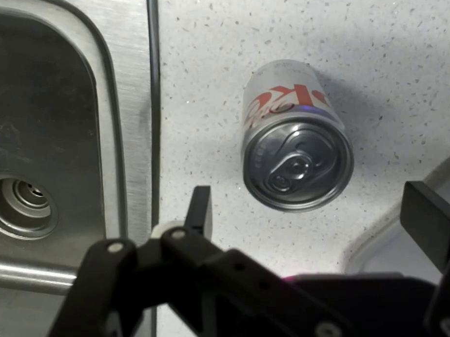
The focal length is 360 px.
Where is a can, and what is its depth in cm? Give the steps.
Pixel: (296, 147)
Endpoints: (243, 139), (344, 130)
Size in the image = √((344 − 243)² + (139 − 130)²) = 101 px
Real size ≈ 4.5 cm
Depth = focal length × real size / size in the image = 360 × 4.5 / 101 = 16.0 cm
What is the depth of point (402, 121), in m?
0.272
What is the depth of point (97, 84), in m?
0.274
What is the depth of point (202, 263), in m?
0.096
